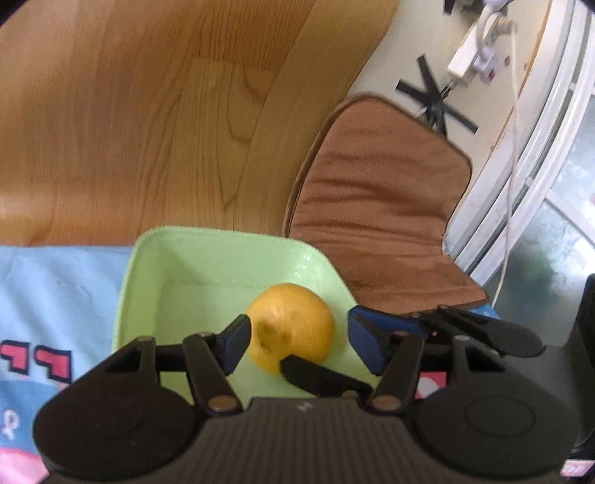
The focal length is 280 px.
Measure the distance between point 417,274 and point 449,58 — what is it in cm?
33.8

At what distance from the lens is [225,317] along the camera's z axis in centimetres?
22.3

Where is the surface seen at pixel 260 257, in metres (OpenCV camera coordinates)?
(-0.040, 0.001, 0.257)

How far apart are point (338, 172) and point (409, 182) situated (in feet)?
0.438

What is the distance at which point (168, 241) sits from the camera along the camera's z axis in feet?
0.703

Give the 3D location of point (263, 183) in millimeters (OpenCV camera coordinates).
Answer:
(-50, -89, 332)

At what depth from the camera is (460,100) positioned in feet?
1.157

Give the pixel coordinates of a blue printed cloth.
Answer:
(55, 290)

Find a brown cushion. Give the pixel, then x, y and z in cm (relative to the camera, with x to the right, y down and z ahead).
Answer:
(379, 208), at (11.5, -7.3, 41.1)

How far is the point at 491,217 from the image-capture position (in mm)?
517

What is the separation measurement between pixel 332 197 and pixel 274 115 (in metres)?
0.138

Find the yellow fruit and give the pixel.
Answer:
(291, 325)

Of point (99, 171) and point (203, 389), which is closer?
point (203, 389)

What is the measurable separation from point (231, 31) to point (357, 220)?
0.994 ft

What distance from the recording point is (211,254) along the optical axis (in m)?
0.237

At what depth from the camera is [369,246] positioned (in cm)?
41.1

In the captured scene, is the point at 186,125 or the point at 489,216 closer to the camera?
the point at 186,125

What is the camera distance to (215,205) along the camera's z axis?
1.051 ft

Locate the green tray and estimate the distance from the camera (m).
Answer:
(148, 282), 0.191 m

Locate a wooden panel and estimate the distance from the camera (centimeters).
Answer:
(148, 111), 21.0 centimeters

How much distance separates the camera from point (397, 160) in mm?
363

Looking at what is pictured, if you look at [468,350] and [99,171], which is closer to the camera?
[468,350]
